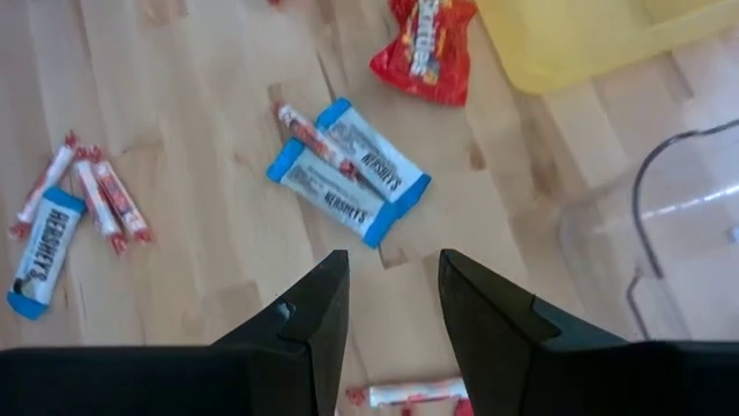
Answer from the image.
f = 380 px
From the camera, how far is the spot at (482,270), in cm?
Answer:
Approx. 9.0 cm.
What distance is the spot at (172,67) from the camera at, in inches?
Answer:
Approx. 11.4 in.
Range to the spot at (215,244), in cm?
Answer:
Approx. 26.5 cm.
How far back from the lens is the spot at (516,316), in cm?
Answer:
Approx. 6.7 cm.
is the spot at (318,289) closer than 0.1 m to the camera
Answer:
Yes.
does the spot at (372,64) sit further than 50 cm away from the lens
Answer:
No.
